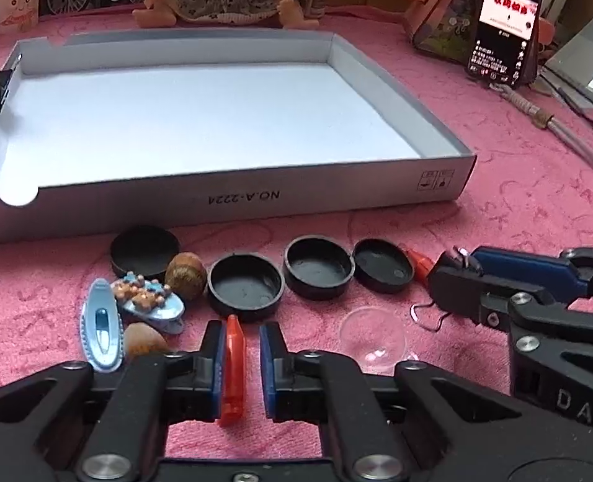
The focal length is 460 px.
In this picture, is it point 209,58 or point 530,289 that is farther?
point 209,58

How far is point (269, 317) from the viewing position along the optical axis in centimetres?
20.5

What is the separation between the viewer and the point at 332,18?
0.63 m

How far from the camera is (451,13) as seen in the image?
1.720 feet

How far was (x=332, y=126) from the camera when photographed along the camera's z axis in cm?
34.7

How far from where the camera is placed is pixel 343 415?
0.08 meters

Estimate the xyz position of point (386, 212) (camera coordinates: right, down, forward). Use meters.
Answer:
(0.055, -0.017, 0.281)

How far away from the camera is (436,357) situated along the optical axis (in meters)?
0.21

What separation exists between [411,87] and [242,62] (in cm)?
17.8

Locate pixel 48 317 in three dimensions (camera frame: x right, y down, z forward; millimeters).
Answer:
(-107, 35, 179)

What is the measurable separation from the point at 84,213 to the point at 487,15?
0.51 m

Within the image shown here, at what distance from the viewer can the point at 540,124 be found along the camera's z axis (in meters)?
0.45

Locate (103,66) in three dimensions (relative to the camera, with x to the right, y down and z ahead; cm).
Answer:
(-17.0, -15.7, 36.7)

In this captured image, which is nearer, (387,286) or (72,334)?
(72,334)

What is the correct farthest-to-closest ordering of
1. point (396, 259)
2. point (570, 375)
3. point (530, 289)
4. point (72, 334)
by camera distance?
point (396, 259)
point (72, 334)
point (530, 289)
point (570, 375)

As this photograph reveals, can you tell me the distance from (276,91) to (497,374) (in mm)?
282

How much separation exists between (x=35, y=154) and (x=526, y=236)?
1.090 feet

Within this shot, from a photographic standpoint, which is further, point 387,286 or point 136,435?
point 387,286

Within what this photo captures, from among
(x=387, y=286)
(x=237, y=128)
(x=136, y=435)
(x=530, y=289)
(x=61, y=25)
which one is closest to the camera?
(x=136, y=435)

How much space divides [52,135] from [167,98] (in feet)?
0.32

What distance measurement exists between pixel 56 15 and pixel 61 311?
19.58 inches

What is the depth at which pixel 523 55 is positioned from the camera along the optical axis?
1.634 ft

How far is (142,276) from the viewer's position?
0.635 feet
